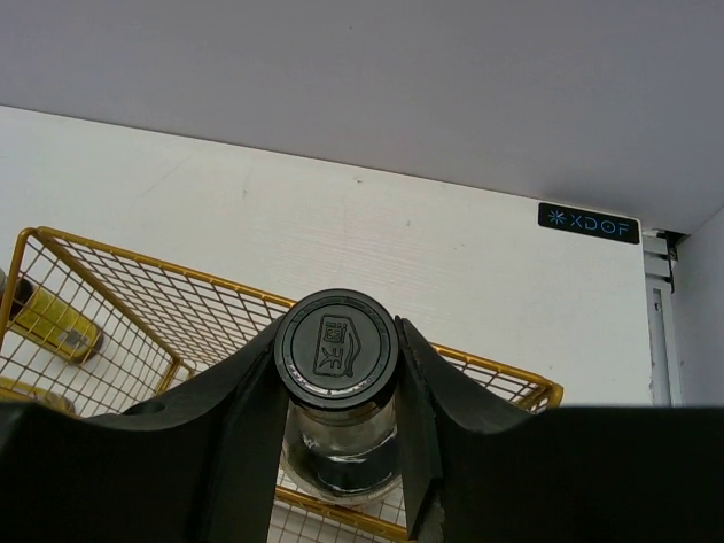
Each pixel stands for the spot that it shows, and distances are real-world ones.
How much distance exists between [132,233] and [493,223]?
0.403 meters

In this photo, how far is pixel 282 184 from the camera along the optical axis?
531 millimetres

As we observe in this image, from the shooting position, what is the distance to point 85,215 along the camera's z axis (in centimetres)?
51.1

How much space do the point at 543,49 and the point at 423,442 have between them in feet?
1.287

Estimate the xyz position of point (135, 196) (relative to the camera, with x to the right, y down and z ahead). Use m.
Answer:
(-0.264, -0.087, 0.524)

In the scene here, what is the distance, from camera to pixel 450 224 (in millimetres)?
501

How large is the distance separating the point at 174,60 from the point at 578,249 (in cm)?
47.4

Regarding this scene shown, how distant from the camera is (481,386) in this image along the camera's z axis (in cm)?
9.0

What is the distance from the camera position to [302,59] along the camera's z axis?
434mm

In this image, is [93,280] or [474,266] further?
[474,266]

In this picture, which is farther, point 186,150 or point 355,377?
point 186,150

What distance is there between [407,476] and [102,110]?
0.623 metres

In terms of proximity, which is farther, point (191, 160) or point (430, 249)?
point (191, 160)

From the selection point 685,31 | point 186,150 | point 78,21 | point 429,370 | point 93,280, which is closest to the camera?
point 429,370

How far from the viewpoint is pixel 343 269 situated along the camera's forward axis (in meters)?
0.474

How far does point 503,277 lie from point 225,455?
432 mm

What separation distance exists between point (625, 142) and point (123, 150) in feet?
1.862

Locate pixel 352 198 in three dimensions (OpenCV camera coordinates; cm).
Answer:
(-1.0, -8.4, 51.9)

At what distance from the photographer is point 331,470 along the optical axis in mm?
150

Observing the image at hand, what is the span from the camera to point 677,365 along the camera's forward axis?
44.3 centimetres

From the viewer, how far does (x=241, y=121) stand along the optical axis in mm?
524

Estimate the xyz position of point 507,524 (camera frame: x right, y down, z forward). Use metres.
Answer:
(0.015, 0.025, 0.044)

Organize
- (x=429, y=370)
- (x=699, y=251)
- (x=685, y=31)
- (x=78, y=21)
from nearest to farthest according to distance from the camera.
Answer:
(x=429, y=370) < (x=685, y=31) < (x=78, y=21) < (x=699, y=251)
